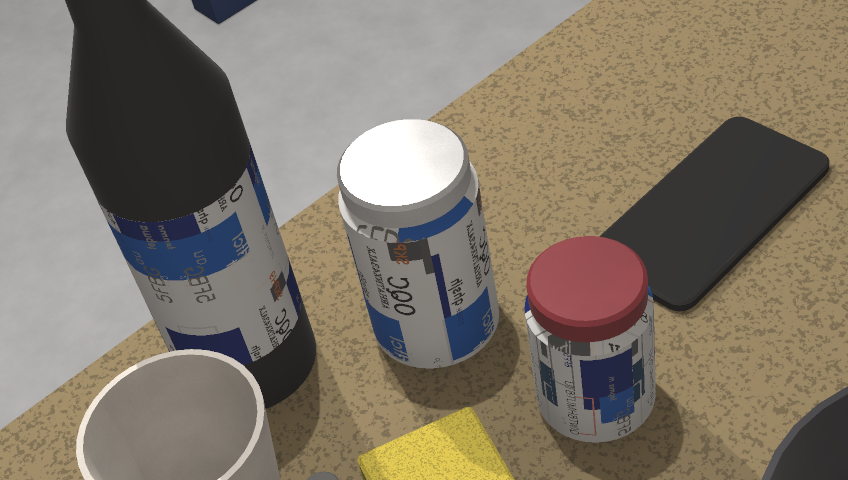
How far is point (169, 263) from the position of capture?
1.923ft

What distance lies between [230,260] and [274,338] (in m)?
0.066

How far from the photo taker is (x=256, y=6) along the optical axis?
6.969ft

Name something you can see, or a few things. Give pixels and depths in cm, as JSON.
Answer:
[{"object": "jar", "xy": [419, 242], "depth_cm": 59.8}]

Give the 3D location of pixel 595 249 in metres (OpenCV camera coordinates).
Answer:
(0.080, 0.004, 0.588)

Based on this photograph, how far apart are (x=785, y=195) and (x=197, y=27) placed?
1549 mm

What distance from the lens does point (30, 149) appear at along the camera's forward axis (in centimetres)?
195.0

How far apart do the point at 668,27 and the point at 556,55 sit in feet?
0.256

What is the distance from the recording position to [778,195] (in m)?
0.714

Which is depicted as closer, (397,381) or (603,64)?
(397,381)

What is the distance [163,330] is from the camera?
639 mm

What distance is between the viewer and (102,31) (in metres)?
0.516

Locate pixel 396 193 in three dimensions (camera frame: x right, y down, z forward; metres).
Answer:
(-0.013, -0.022, 0.592)

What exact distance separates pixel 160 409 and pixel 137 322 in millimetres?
1121

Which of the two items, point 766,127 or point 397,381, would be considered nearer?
point 397,381

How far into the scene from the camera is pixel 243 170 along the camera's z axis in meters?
0.580

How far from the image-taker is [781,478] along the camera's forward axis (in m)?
0.514
